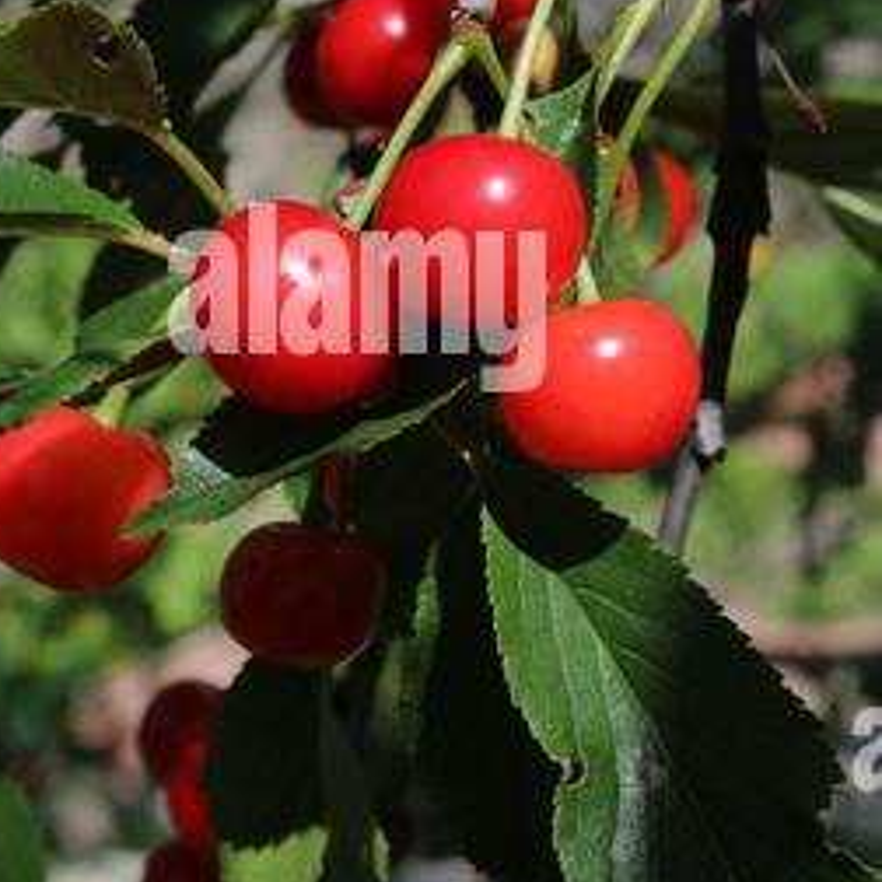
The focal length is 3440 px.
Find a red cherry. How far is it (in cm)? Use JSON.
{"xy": [295, 309], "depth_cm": 32.3}
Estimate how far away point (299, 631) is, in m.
0.376
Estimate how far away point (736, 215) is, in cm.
43.5
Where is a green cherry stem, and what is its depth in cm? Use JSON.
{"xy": [656, 92], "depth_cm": 35.3}
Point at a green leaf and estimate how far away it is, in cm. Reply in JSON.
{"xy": [292, 859], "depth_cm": 42.4}
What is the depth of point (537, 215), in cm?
32.4
